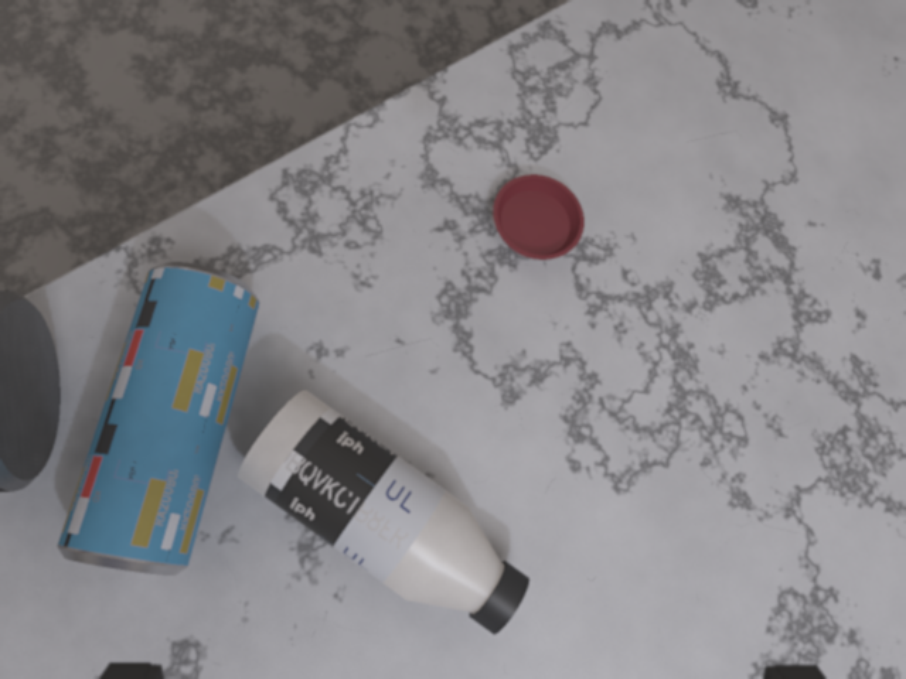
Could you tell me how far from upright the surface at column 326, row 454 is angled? About 81°.
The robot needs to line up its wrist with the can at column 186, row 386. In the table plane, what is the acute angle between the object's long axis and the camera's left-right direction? About 80°.
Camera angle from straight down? About 19°.
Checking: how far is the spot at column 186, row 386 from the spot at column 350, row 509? About 8.8 centimeters.
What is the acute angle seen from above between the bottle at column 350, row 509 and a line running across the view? About 34°.
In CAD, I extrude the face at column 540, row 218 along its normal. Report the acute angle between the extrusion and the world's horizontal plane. About 90°.
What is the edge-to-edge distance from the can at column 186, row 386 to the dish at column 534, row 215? About 13.6 centimeters.
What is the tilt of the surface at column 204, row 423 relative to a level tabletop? About 52°.
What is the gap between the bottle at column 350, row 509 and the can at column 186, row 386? About 1.1 centimeters.
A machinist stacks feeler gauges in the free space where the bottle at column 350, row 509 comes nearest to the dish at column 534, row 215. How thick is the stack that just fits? About 13.4 centimeters.
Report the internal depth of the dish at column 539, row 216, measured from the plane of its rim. About 0.8 centimeters.
